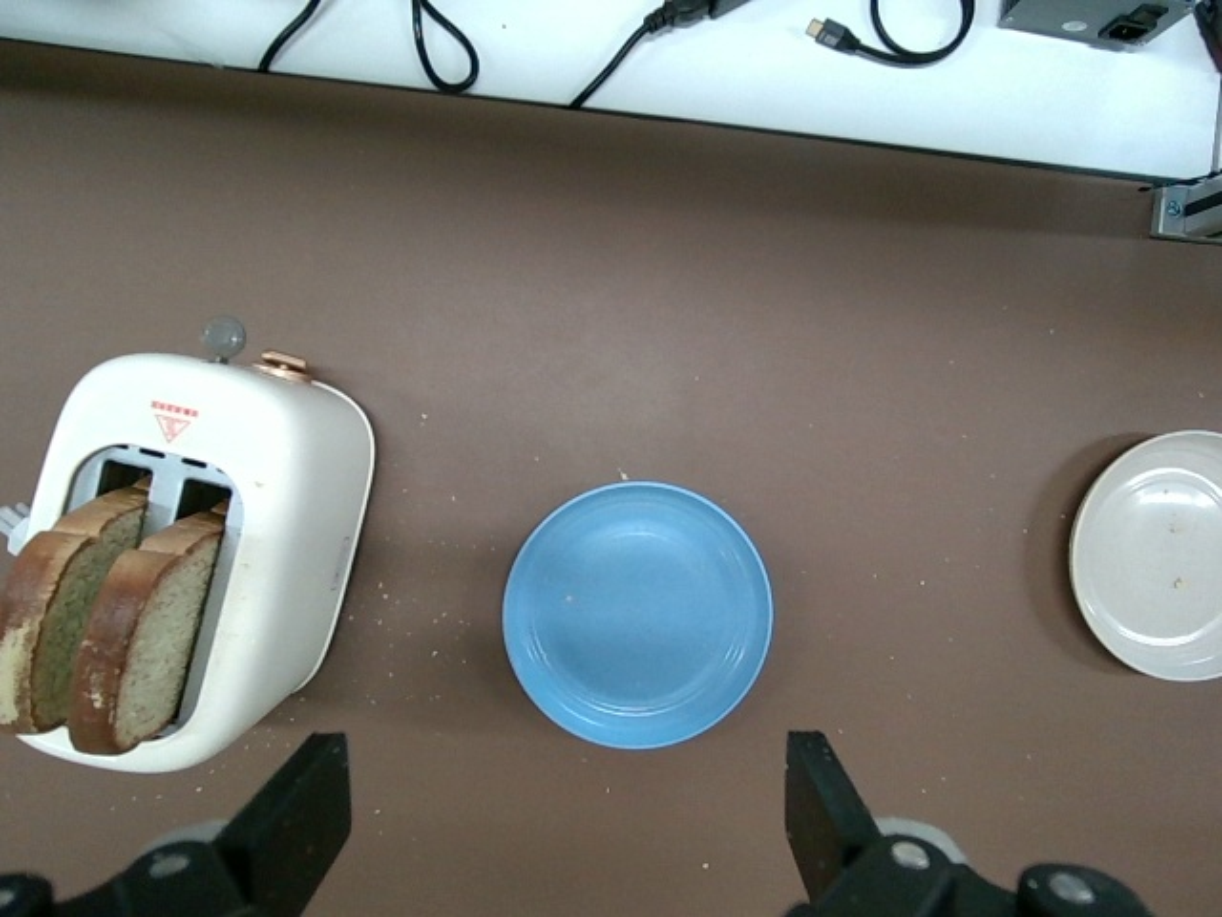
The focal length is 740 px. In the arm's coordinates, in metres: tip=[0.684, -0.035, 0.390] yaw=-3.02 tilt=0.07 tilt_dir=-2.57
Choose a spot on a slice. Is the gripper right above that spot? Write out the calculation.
Slice: pixel (134, 660)
Spot straight below the gripper: (570, 523)
Offset right in the picture ≈ -0.196 m
Offset up in the picture ≈ -0.028 m
Picture right, in the arm's axes = (cos(yaw), sin(yaw)) = (cos(-3.02), sin(-3.02)) = (-0.993, -0.121)
Picture up, in the arm's axes = (-sin(yaw), cos(yaw)) = (0.121, -0.993)
Move = offset right · picture right + offset up · picture up = -0.196 · (-0.993, -0.121) + (-0.028) · (0.121, -0.993) = (0.191, 0.052) m
Target = tip + move = (0.684, -0.035) + (0.191, 0.052) = (0.875, 0.017) m
Distance to move = √(0.191² + 0.052²) = 0.198 m
Lined up (within 0.02 m)? 0.198 ≥ 0.02, so no
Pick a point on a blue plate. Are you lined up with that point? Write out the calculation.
Blue plate: pixel (638, 597)
Spot straight below the gripper: (570, 523)
Offset right in the picture ≈ 0.050 m
Offset up in the picture ≈ -0.060 m
Picture right, in the arm's axes = (cos(yaw), sin(yaw)) = (cos(-3.02), sin(-3.02)) = (-0.993, -0.121)
Picture up, in the arm's axes = (-sin(yaw), cos(yaw)) = (0.121, -0.993)
Move = offset right · picture right + offset up · picture up = 0.050 · (-0.993, -0.121) + (-0.060) · (0.121, -0.993) = (-0.057, 0.054) m
Target = tip + move = (0.684, -0.035) + (-0.057, 0.054) = (0.627, 0.019) m
Distance to move = √((-0.057)² + 0.054²) = 0.079 m
Lined up (within 0.02 m)? 0.079 ≥ 0.02, so no
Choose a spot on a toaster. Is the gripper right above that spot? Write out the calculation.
Toaster: pixel (260, 438)
Spot straight below the gripper: (570, 523)
Offset right in the picture ≈ -0.160 m
Offset up in the picture ≈ 0.069 m
Picture right, in the arm's axes = (cos(yaw), sin(yaw)) = (cos(-3.02), sin(-3.02)) = (-0.993, -0.121)
Picture up, in the arm's axes = (-sin(yaw), cos(yaw)) = (0.121, -0.993)
Move = offset right · picture right + offset up · picture up = -0.160 · (-0.993, -0.121) + 0.069 · (0.121, -0.993) = (0.167, -0.049) m
Target = tip + move = (0.684, -0.035) + (0.167, -0.049) = (0.851, -0.084) m
Distance to move = √(0.167² + (-0.049)²) = 0.174 m
Lined up (within 0.02 m)? 0.174 ≥ 0.02, so no
